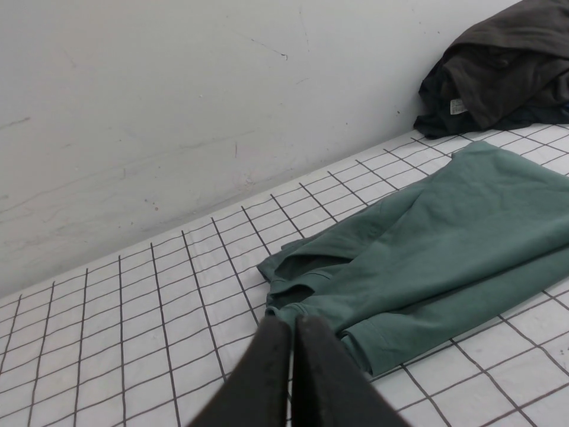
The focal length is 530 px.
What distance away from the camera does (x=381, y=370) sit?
43.1 centimetres

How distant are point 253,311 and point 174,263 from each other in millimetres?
187

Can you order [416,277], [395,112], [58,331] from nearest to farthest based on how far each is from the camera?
[416,277] → [58,331] → [395,112]

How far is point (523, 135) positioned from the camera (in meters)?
0.71

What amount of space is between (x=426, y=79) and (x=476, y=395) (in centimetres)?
55.4

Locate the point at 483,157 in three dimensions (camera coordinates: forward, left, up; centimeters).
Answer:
(60.7, -22.5, 6.3)

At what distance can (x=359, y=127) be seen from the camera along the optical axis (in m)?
0.85

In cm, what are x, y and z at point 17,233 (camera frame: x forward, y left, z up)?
(75.2, 37.4, -2.8)

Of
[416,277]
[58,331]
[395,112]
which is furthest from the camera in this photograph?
[395,112]

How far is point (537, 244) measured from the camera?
479 millimetres

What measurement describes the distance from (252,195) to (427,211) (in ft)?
1.11

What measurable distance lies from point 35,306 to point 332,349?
714 millimetres

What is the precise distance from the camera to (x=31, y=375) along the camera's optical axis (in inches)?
23.00

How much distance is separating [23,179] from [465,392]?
61.1cm

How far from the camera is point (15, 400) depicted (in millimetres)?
552

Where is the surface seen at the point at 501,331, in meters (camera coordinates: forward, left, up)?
(0.440, -0.178, -0.097)

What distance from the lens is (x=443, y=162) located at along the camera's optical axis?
0.74 metres

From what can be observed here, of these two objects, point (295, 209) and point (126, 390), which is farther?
point (295, 209)

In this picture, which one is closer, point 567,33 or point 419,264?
point 419,264

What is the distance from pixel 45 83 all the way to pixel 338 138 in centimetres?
42.5

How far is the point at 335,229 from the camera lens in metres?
0.57

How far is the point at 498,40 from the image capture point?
2.384ft

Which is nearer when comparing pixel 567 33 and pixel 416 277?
pixel 416 277
